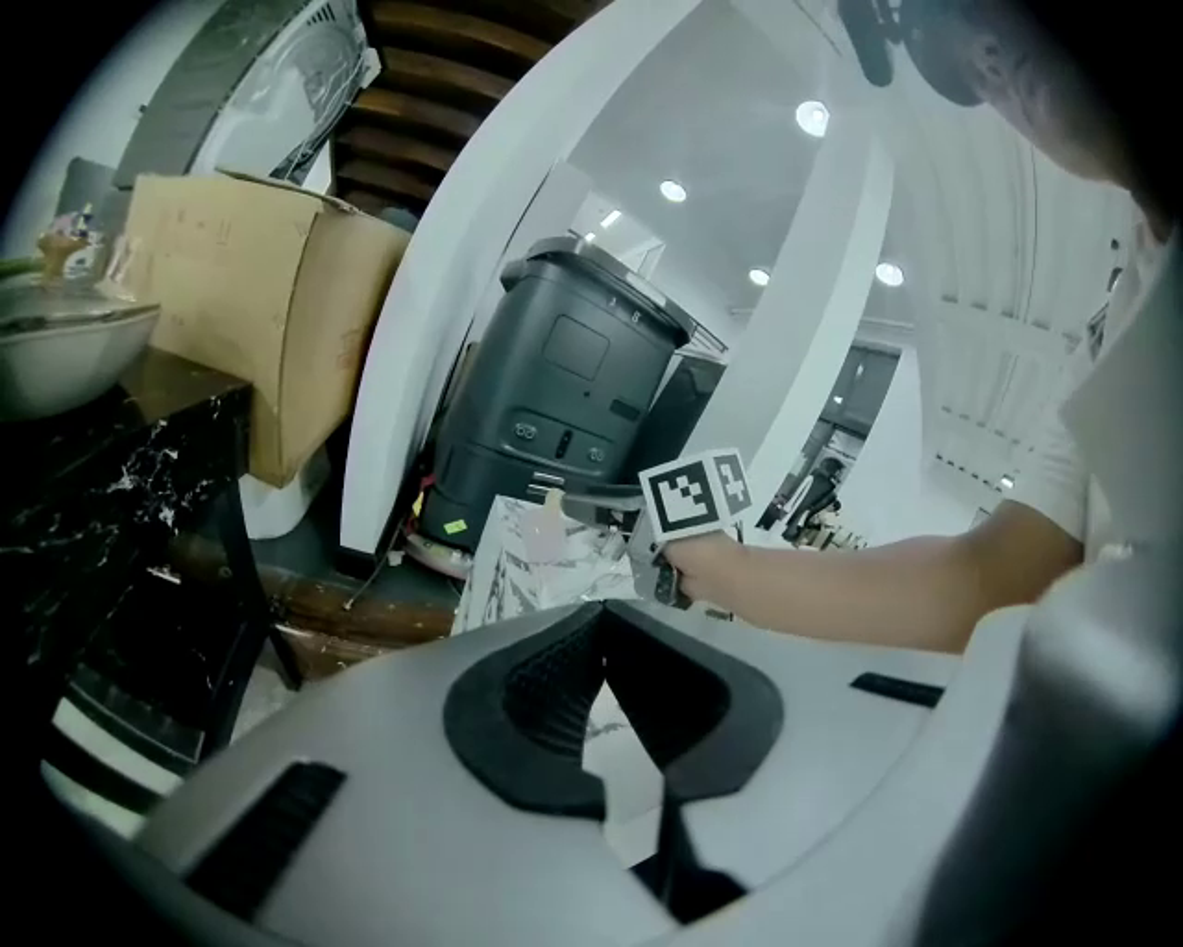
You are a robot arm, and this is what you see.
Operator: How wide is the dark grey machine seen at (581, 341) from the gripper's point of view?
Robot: 52.1cm.
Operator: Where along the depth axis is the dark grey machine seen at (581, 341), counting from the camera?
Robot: 68.0cm.
